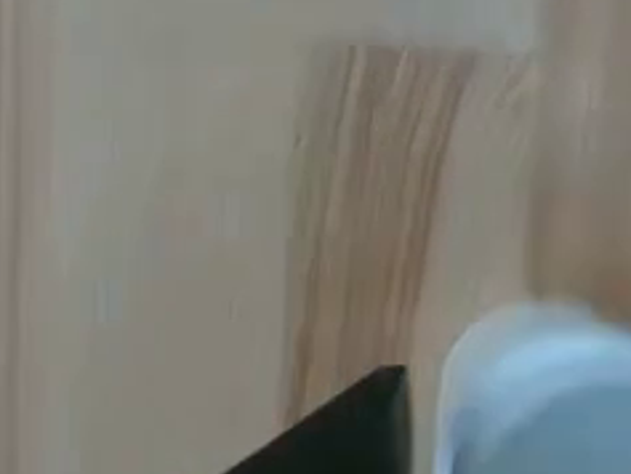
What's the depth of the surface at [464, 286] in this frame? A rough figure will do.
16cm.
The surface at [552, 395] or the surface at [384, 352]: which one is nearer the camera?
The surface at [552, 395].
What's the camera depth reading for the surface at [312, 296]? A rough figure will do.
17cm.
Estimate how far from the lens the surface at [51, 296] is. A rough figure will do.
17cm.
